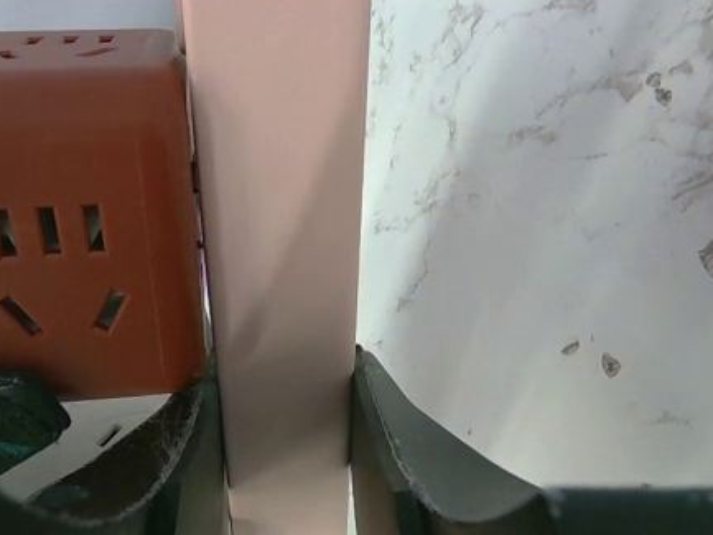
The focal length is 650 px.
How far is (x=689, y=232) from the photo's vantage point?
0.140 metres

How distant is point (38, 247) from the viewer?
0.090 m

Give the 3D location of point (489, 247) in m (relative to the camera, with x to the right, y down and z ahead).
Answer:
(0.038, -0.006, 0.189)

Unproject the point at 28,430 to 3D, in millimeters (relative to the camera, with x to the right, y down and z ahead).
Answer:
(-51, 26, 96)

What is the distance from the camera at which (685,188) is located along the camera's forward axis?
141 mm

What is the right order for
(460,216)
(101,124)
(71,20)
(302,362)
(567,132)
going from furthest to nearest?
(71,20), (460,216), (567,132), (302,362), (101,124)

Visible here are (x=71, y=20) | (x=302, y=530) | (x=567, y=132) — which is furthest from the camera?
(x=71, y=20)

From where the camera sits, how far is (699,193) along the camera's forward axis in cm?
13.9

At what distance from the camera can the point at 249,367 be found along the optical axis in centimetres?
11.8

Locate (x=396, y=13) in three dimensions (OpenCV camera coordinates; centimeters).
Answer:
(1.4, -9.2, 23.5)

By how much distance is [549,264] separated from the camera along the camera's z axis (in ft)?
0.561

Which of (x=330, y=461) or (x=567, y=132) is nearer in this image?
(x=330, y=461)

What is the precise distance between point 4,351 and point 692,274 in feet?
0.434

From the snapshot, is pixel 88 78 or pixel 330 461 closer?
pixel 88 78

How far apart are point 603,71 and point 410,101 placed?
78 mm

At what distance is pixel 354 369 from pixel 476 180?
0.295 ft

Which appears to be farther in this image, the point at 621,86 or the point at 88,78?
the point at 621,86

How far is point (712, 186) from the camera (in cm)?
13.7

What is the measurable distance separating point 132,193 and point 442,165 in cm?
13.4

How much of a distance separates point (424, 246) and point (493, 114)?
4.8cm

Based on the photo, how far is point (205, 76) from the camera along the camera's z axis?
0.302ft

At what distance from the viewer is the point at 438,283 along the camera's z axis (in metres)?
0.208

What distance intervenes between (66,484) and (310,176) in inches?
2.21
